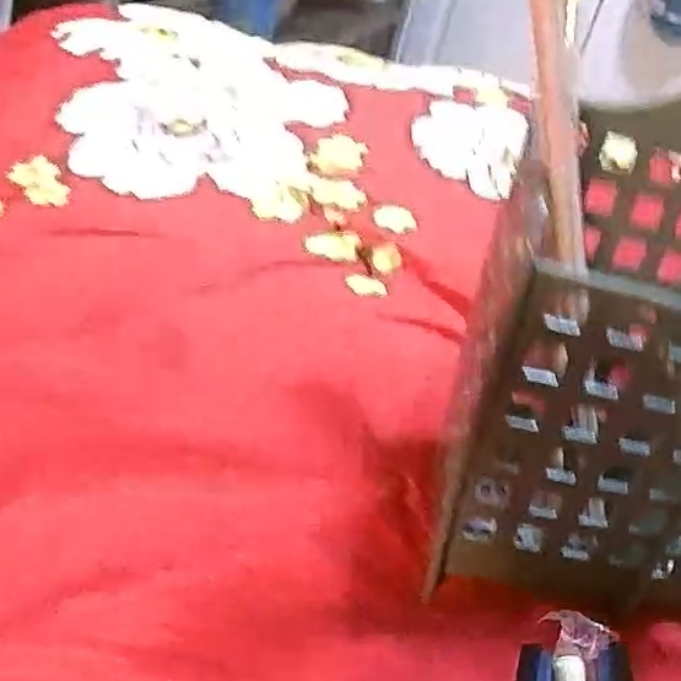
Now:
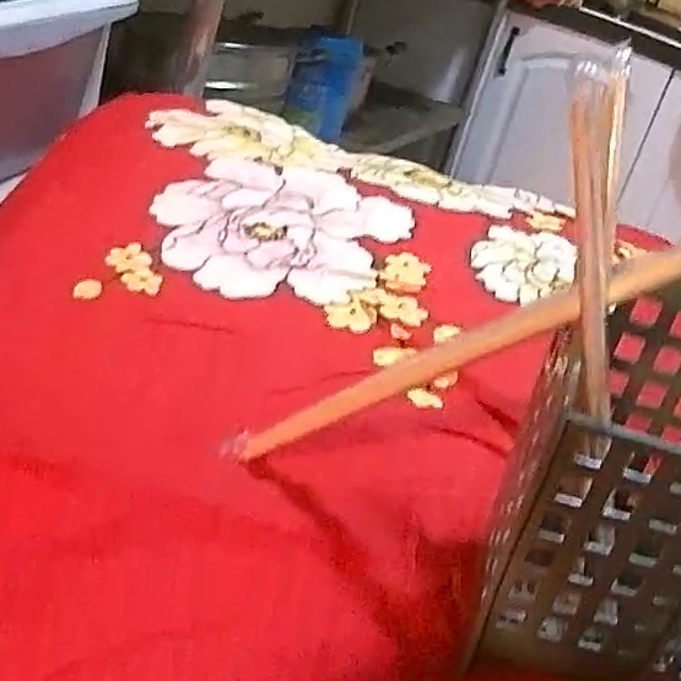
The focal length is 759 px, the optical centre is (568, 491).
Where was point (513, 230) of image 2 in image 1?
[457, 105]
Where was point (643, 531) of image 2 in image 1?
[635, 411]
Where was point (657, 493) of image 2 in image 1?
[650, 362]
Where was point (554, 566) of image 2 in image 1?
[527, 460]
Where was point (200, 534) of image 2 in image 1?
[111, 463]
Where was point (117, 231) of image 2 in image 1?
[21, 145]
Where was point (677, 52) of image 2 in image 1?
out of view
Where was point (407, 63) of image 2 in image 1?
out of view
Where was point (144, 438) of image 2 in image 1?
[47, 361]
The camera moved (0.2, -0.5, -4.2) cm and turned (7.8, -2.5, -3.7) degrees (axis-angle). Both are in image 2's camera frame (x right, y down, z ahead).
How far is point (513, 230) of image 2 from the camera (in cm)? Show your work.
Same point in image 1: (457, 105)
Lens distortion: too large to triangulate
Depth by eye ≈ 51.0 cm
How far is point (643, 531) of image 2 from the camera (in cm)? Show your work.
Same point in image 1: (635, 411)
Lens distortion: small
Without the rotation = (635, 411) rotated by (-7.8, 2.5, 3.7) degrees = (670, 520)
Parallax in x = 670 - 643 = 27 px
Pixels from centre = 670 - 568 = 102 px
Depth = (focal length × move right - pixels from centre × move ahead) / parallax = (759 × 0.2 - 102 × (-4.2)) / 27 = (151.8 - (-428.4)) / 27 = 580.2 / 27 = 21.5 cm
